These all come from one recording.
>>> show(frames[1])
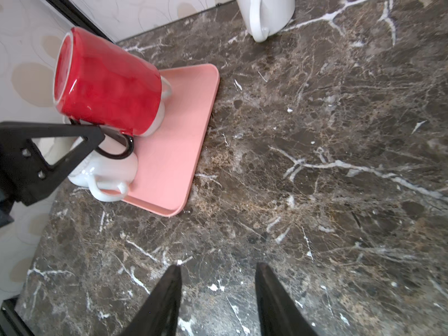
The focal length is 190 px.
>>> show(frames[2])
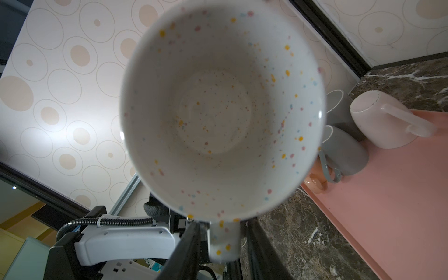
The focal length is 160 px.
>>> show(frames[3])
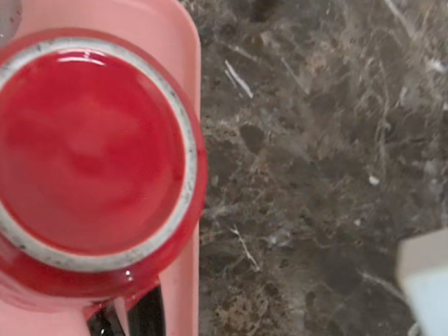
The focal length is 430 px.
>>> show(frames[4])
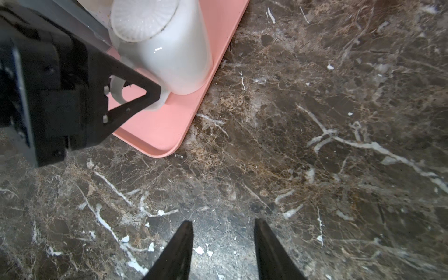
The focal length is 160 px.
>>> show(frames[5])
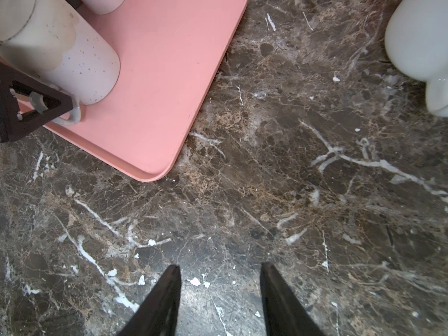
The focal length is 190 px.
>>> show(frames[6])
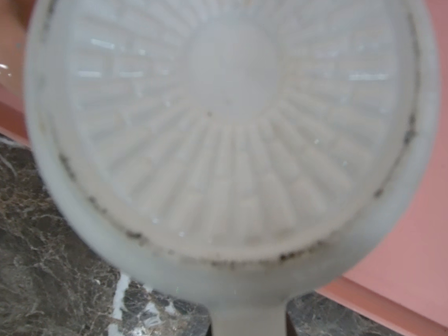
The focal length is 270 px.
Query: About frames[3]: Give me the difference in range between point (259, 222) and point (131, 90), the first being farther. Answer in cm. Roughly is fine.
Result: 12
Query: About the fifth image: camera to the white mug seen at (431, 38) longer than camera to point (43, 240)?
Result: No
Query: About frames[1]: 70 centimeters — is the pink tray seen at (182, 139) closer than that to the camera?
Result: Yes
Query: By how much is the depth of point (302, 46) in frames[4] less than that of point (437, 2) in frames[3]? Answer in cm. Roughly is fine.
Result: 19
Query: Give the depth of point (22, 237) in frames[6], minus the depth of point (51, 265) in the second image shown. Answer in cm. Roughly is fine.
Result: -8
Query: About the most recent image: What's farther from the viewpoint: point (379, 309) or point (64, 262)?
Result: point (64, 262)
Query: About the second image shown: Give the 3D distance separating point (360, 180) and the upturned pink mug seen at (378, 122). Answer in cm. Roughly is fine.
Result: 12
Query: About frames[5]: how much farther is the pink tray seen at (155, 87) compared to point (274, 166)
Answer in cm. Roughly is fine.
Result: 4
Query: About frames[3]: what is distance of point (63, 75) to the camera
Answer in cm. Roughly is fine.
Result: 13
